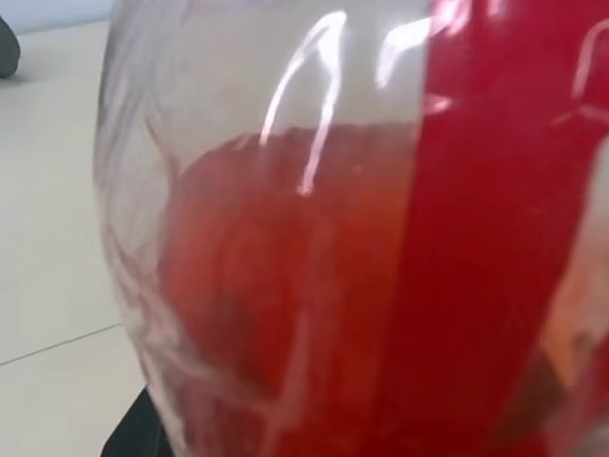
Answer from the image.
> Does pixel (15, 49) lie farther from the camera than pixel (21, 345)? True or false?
true
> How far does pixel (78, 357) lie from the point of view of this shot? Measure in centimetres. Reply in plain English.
The estimated depth of pixel (78, 357) from the camera is 16.4 centimetres.
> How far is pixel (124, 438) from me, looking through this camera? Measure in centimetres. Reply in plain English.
Pixel (124, 438) has a depth from the camera of 6.8 centimetres.
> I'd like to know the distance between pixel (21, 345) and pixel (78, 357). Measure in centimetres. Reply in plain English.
The direct distance between pixel (21, 345) and pixel (78, 357) works out to 2.0 centimetres.
